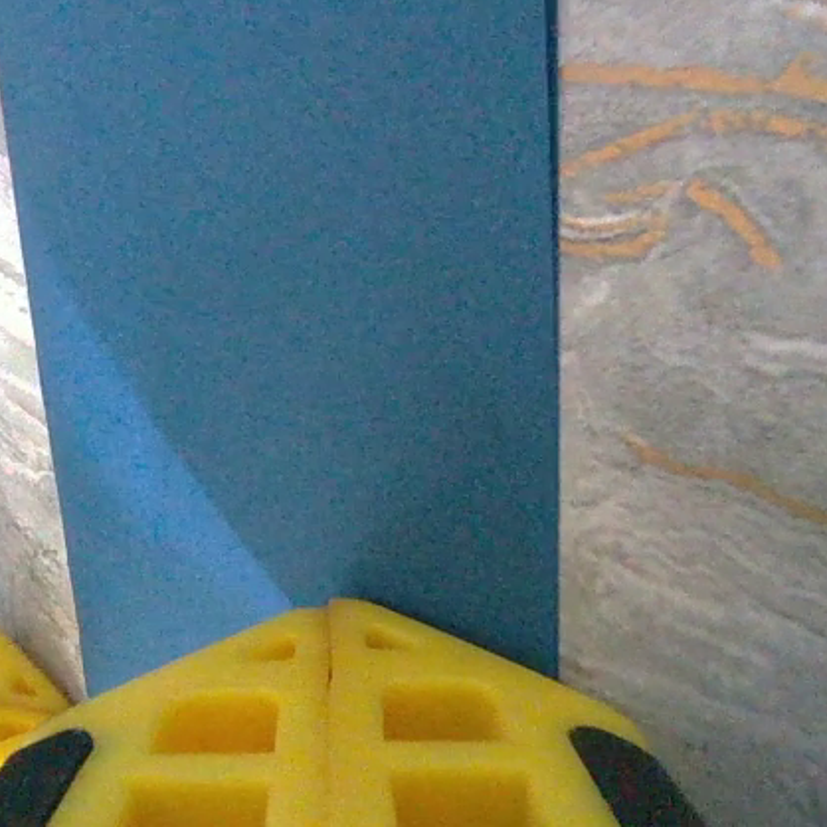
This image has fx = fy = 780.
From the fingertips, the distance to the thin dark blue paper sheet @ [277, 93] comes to 6.5 cm.
